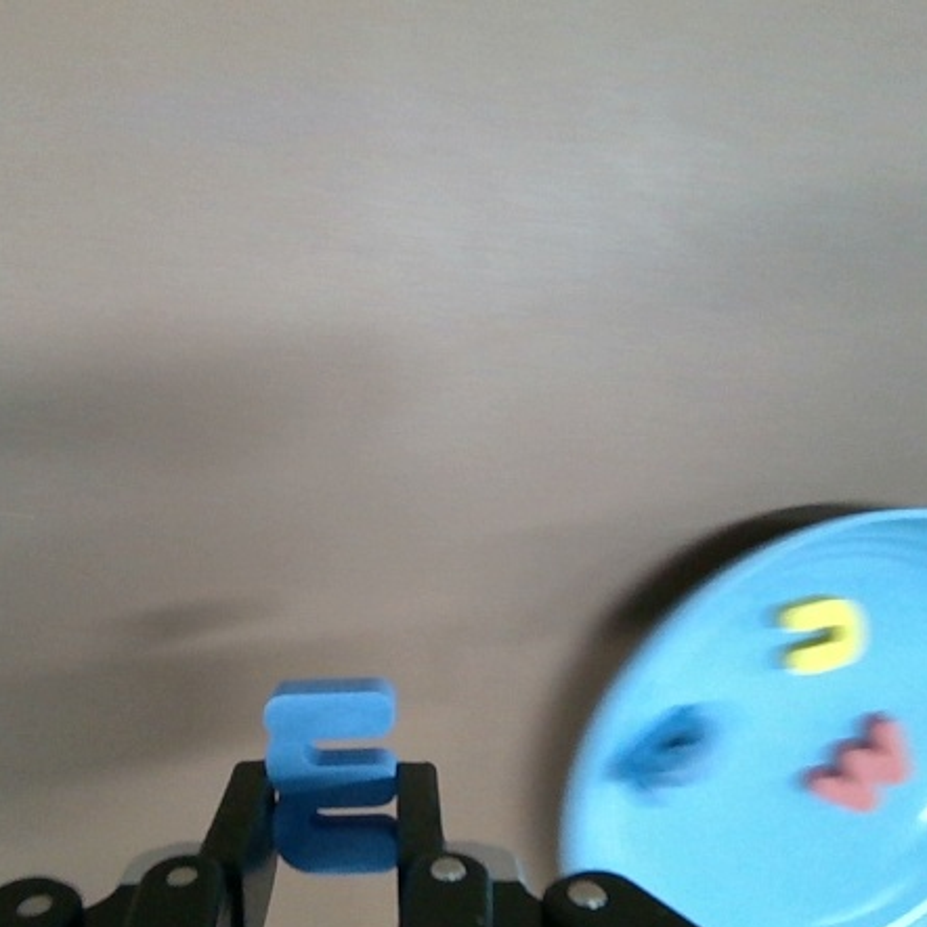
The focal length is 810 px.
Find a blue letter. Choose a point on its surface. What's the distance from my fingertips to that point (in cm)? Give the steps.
Where the fingertips would meet: at (335, 802), depth ≈ 16.4 cm
Blue letter: at (328, 770), depth ≈ 14.6 cm
Ahead = object depth − fingertip depth = 14.6 − 16.4 = -1.8 cm
Right of the fingertips ≈ 0.0 cm
Down from the fingertips ≈ -1.2 cm
Distance = √(ahead² + right² + down²) = √((-1.8)² + 0.0² + (-1.2)²) = 2.2 cm
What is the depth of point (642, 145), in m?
0.228
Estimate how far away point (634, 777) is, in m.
0.259
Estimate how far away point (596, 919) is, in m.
0.103
